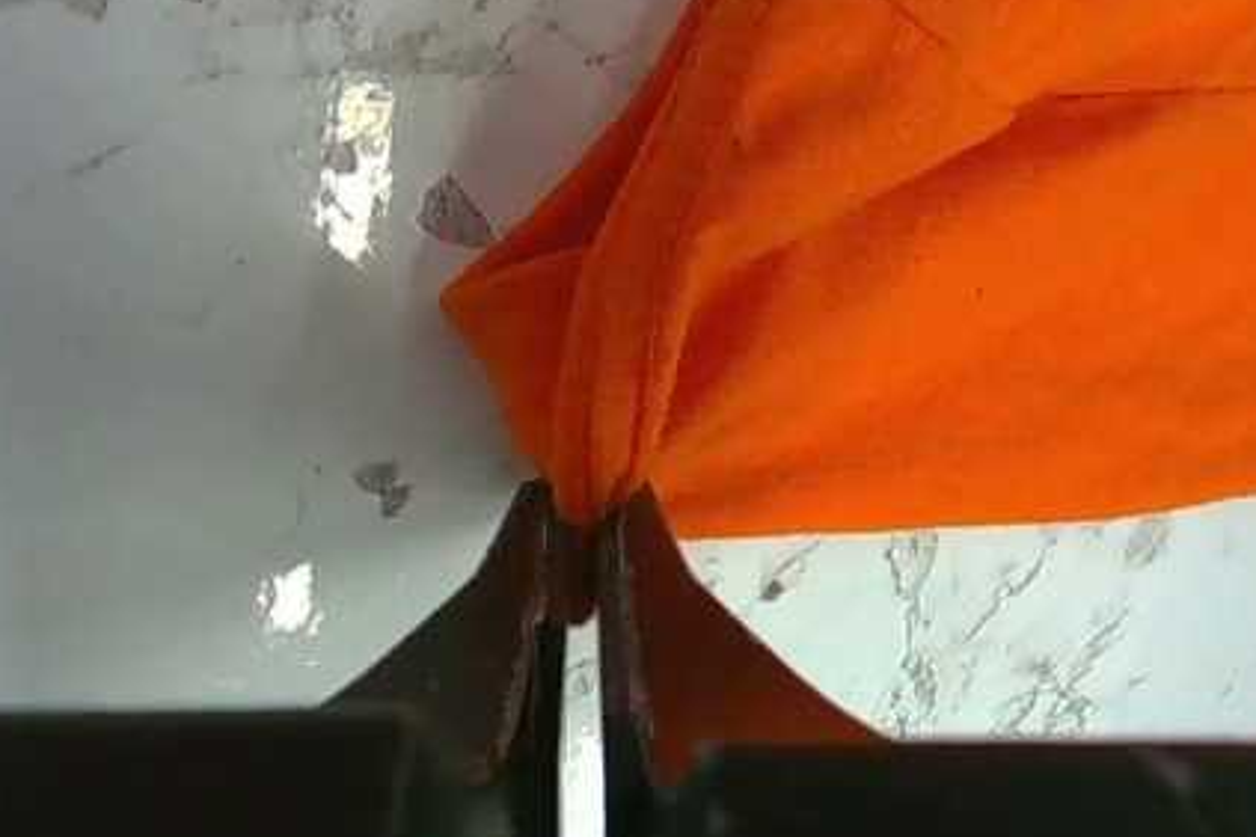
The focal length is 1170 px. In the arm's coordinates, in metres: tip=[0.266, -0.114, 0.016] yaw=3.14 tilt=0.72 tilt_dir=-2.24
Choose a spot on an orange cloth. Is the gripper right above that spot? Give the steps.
Orange cloth: at (1028, 194)
Going straight down, the gripper lands at: (561, 488)
Error right in the picture ≈ 0.072 m
Error up in the picture ≈ 0.034 m
Picture right, in the arm's axes = (cos(yaw), sin(yaw)) = (cos(3.14), sin(3.14)) = (-1.000, 0.002)
Picture up, in the arm's axes = (-sin(yaw), cos(yaw)) = (-0.002, -1.000)
Move = error right × picture right + error up × picture up = 0.072 × (-1.000, 0.002) + 0.034 × (-0.002, -1.000) = (-0.072, -0.034) m
Goal = tip + move = (0.266, -0.114) + (-0.072, -0.034) = (0.194, -0.148) m
Length of the move = √((-0.072)² + (-0.034)²) = 0.080 m
Lined up (within 0.02 m)? 0.080 ≥ 0.02, so no
